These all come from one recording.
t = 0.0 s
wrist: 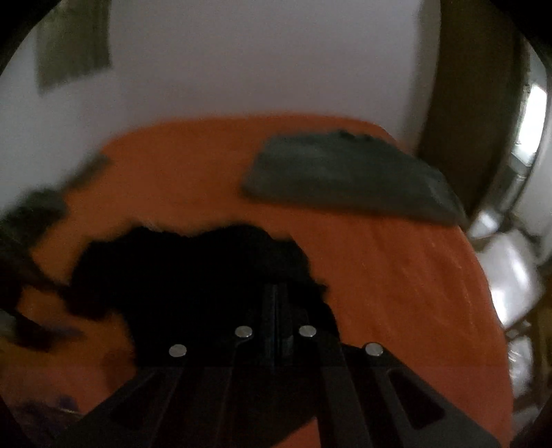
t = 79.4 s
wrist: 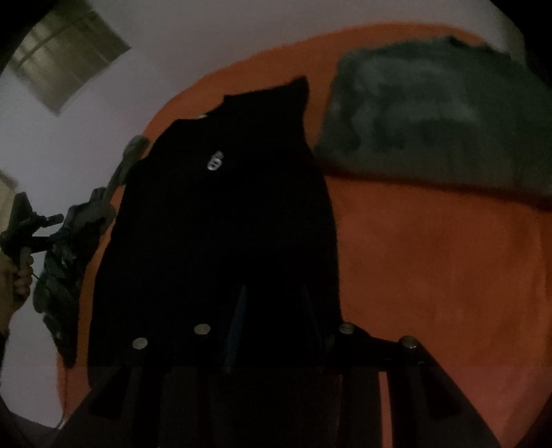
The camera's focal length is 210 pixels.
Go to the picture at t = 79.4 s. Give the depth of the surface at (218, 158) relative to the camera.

roughly 31.1 cm

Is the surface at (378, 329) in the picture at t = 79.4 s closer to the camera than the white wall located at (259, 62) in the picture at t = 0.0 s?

yes

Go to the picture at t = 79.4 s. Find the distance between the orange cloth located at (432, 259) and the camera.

roughly 14.0 cm

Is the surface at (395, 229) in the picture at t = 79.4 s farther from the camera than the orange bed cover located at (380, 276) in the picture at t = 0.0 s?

no

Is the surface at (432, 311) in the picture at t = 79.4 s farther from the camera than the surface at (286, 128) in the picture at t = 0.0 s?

no

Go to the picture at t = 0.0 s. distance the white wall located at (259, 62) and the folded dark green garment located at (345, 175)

roughly 84.0 cm

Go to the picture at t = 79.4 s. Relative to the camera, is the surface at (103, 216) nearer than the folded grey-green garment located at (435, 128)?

no

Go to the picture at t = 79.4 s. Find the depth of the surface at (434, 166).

roughly 14.6 cm

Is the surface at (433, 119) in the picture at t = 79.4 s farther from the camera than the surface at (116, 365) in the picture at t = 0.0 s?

no

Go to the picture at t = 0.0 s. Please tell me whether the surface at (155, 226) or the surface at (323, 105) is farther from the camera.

the surface at (323, 105)

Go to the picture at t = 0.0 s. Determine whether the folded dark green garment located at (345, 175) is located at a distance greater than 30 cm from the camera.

yes

